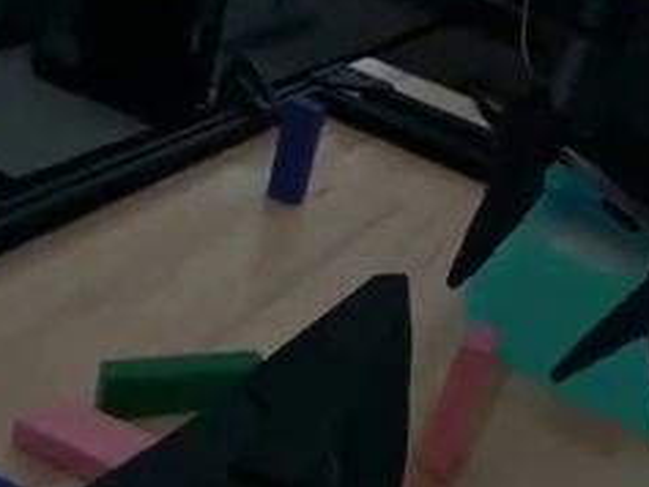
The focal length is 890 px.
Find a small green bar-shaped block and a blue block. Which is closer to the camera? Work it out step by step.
Small green bar-shaped block: at (151, 387), depth ≈ 40.8 cm
Blue block: at (302, 113), depth ≈ 61.5 cm
Comparison: 40.8 < 61.5
Answer: small green bar-shaped block
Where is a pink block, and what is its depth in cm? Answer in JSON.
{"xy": [475, 376], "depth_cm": 42.0}
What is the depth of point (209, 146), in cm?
65.9
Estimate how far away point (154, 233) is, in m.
0.553
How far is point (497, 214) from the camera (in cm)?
41.0
